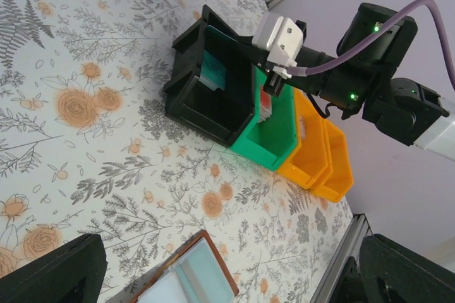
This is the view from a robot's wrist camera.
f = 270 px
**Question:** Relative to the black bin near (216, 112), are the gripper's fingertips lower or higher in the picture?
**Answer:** The gripper's fingertips are lower in the picture.

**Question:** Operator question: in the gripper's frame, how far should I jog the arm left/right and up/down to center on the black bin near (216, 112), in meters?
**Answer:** Go 0.026 meters to the left and 0.060 meters down.

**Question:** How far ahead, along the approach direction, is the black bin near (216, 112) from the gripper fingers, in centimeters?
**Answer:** 36.1 centimeters.

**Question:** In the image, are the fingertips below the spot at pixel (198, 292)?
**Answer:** No.

